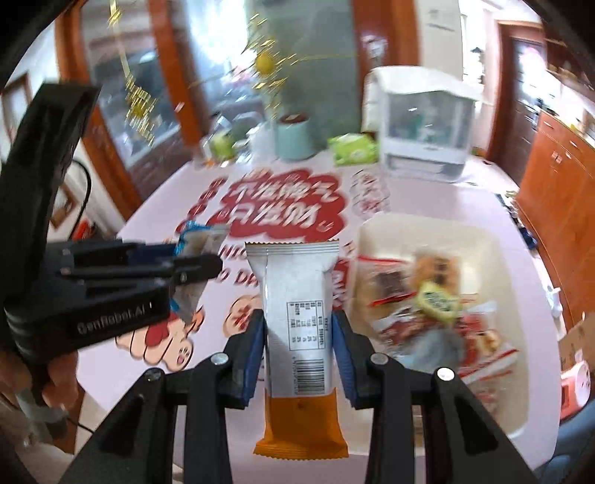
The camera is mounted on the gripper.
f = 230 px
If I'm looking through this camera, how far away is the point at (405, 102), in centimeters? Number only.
39.6
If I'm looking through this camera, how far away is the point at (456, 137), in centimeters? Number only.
41.4
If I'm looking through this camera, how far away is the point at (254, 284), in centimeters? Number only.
38.0
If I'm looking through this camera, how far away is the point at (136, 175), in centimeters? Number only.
122.9
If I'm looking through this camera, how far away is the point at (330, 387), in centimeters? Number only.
10.0
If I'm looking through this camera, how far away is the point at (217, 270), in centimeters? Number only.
15.0
